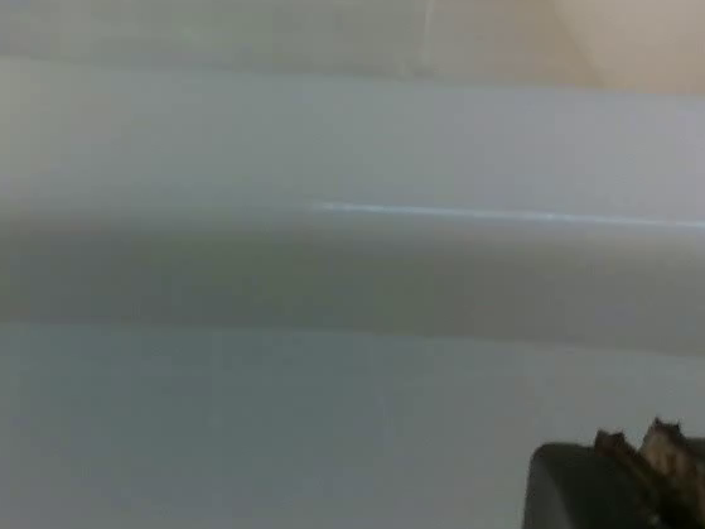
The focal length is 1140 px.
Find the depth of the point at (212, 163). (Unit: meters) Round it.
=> 0.13 meters
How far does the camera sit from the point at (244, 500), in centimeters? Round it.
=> 18 centimeters
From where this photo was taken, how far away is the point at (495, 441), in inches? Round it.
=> 7 inches
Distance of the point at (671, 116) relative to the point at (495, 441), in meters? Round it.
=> 0.05 meters
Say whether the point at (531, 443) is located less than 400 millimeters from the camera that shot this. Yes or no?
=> Yes
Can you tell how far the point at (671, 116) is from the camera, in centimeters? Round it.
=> 15 centimeters
